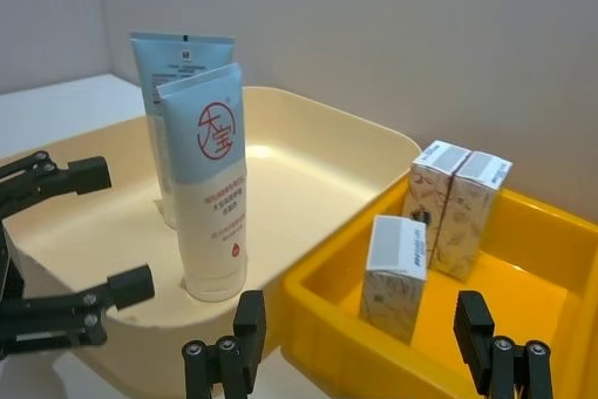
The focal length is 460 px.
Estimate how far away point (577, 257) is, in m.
0.403
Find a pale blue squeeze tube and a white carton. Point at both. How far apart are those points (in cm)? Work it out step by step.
Pale blue squeeze tube: pixel (203, 105), depth ≈ 28.7 cm
White carton: pixel (395, 266), depth ≈ 26.2 cm
Offset in the image plane ≈ 15.2 cm
Depth offset = 28.7 − 26.2 = 2.5 cm
Distance = √(offset in the image plane² + depth offset²) = √(15.2² + 2.5²) = 15.4 cm
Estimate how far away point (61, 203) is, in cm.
41.3
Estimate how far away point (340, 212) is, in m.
0.490
